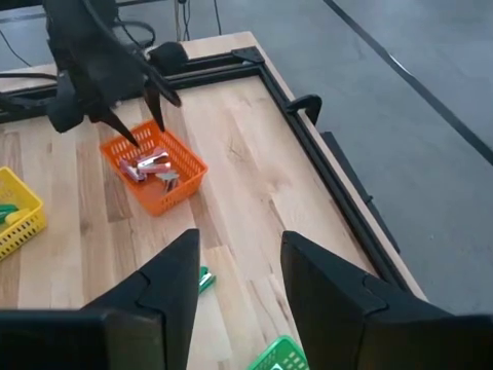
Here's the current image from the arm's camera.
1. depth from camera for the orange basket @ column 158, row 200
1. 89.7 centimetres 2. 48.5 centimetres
2
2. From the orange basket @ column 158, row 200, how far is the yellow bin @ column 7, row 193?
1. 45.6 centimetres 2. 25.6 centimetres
2
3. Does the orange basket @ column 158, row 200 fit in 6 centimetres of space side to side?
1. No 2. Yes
1
